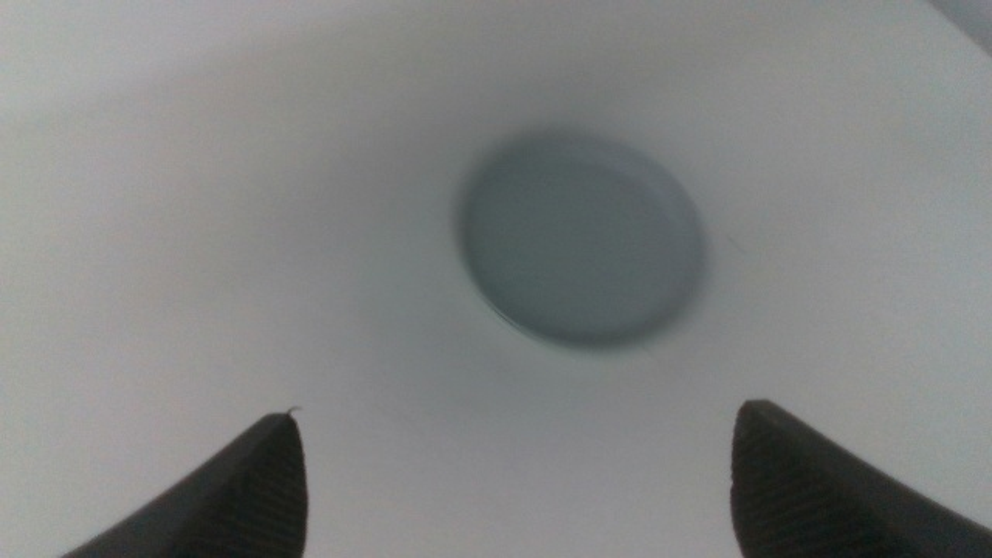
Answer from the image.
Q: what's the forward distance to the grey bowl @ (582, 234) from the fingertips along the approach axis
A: Close to 0.404m.
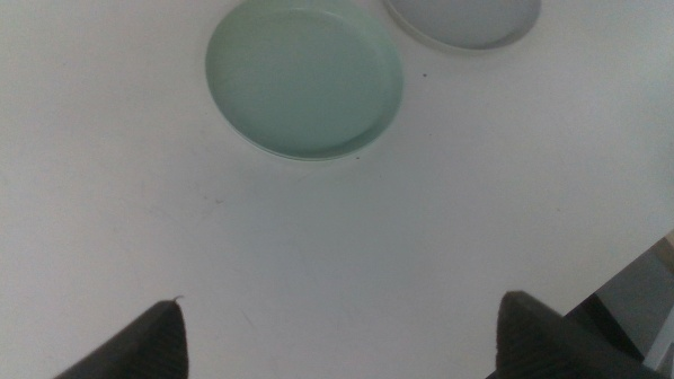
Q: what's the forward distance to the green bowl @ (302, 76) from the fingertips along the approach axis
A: Close to 0.398m.
